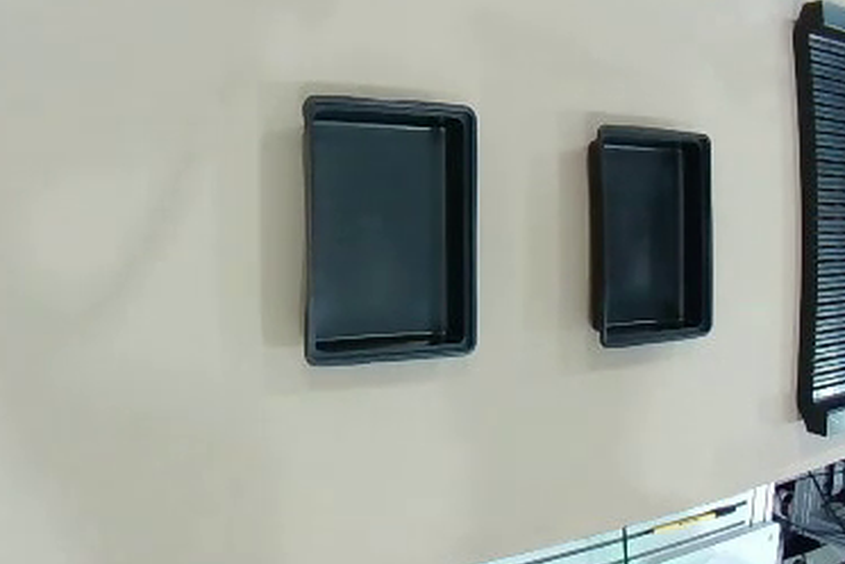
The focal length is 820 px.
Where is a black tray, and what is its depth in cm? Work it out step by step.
Pixel: (387, 164)
Edge pixels: (389, 103), (389, 358)
Apparent size = 358 - 103 = 255 px
True size ≈ 18.7 cm
Depth = focal length · true size / apparent size = 820 · 18.7 / 255 = 60.1 cm
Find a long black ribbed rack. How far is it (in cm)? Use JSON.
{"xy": [841, 48], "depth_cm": 78.2}
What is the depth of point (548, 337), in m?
0.691
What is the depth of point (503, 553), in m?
0.704
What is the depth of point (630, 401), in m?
0.740
